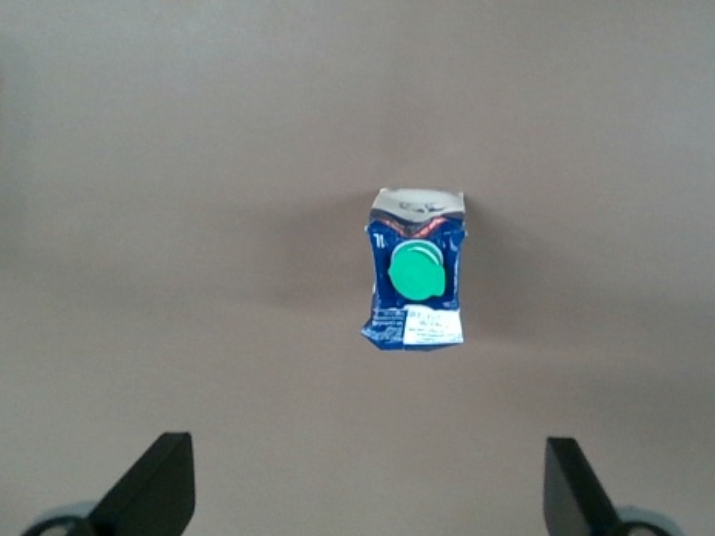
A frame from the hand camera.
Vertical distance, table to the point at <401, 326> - 19 cm
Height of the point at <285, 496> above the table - 0 cm
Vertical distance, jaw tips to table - 38 cm
